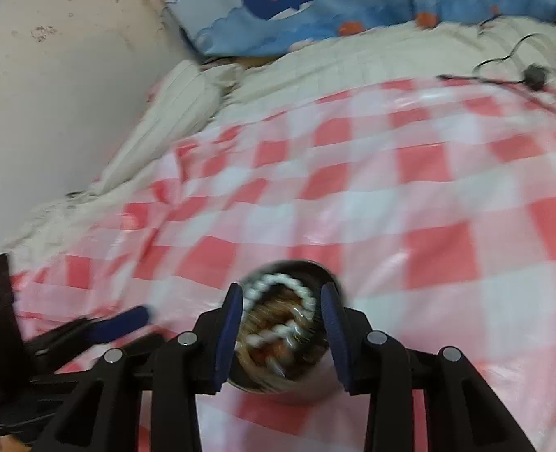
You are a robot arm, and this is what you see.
- For this image, determine the depth of the spot at column 137, row 265. Answer in cm.
- about 30.9 centimetres
- camera to the spot at column 214, row 423 distance pls
Answer in cm.
- about 14.7 centimetres
- 2.9 centimetres — is the spot at column 165, row 368 closer than that to the camera?
- no
